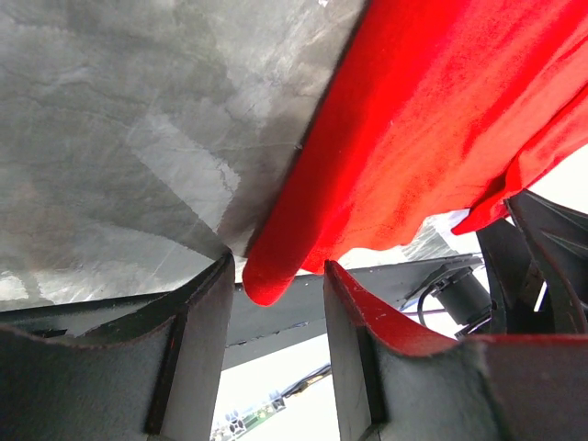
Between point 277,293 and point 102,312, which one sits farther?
point 277,293

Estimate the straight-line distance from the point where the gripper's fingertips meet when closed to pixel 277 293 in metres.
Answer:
0.014

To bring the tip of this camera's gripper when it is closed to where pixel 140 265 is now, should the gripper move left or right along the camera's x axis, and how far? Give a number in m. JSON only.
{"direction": "left", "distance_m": 0.046}

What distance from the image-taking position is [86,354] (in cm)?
4.5

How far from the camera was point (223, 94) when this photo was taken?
0.084 meters

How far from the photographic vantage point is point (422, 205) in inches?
7.44

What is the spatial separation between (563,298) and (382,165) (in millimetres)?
169

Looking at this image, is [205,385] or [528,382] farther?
[205,385]

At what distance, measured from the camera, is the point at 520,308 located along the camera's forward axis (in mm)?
268

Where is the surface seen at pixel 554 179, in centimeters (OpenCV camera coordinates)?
(27.7, -4.6, 37.7)

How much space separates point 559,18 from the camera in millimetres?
119

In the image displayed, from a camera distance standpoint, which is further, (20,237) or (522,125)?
(522,125)

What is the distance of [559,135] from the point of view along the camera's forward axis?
0.223m

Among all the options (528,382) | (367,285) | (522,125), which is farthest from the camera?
(367,285)

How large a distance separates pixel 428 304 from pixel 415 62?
49.8 cm

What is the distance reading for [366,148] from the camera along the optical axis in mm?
106

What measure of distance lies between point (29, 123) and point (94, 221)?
0.113ft

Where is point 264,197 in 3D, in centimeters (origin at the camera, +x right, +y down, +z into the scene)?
(-1.0, -0.9, 12.8)

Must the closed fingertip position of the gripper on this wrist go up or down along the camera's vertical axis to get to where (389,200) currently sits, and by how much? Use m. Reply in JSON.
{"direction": "up", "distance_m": 0.028}

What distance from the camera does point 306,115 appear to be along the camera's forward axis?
0.341 feet

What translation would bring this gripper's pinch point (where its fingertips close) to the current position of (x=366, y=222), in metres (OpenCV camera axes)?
(0.042, -0.018, 0.030)

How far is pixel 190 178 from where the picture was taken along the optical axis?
101 millimetres

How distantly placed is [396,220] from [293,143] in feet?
0.333

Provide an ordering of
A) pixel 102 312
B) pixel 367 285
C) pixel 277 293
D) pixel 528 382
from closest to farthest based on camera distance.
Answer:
pixel 528 382 → pixel 102 312 → pixel 277 293 → pixel 367 285

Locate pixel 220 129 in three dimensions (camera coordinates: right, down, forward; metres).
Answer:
(-0.019, -0.024, 0.092)

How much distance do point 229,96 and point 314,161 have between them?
37 millimetres

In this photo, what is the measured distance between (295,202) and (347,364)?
0.190ft
